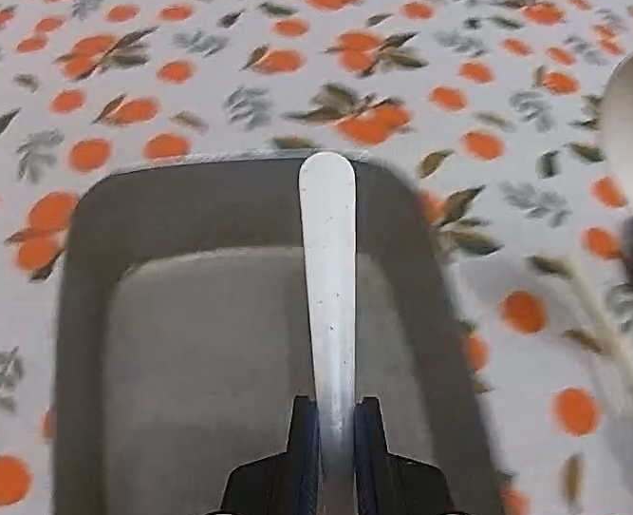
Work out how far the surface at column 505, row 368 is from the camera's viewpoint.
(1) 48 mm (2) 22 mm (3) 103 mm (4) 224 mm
(4)
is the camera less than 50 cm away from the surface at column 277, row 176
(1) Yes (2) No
(1)
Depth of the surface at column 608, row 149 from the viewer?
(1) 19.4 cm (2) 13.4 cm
(2)
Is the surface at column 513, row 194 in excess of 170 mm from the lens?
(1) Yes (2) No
(1)
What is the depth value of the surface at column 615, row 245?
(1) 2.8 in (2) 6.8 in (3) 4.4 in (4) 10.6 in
(4)
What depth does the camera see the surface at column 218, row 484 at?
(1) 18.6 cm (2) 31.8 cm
(1)
